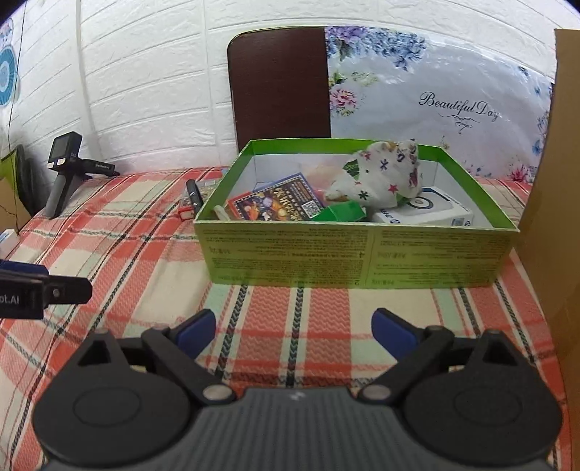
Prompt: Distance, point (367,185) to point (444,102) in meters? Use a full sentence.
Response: Point (367,185) and point (444,102) sit about 0.295 m from each other.

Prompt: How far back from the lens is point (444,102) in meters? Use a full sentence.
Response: The distance from the camera to point (444,102) is 0.363 m.

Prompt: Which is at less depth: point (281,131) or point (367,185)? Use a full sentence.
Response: Comparing point (281,131) with point (367,185), the nearer to the camera is point (367,185).

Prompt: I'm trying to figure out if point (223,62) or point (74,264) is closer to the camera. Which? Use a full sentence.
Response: Of point (74,264) and point (223,62), the one nearer the lens is point (74,264).

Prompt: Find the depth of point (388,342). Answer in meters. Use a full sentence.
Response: The distance between the camera and point (388,342) comes out to 0.112 m.

